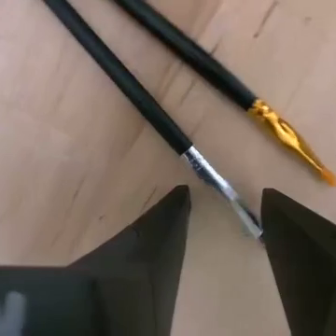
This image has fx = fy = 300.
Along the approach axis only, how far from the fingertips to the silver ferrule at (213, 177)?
0.006 meters
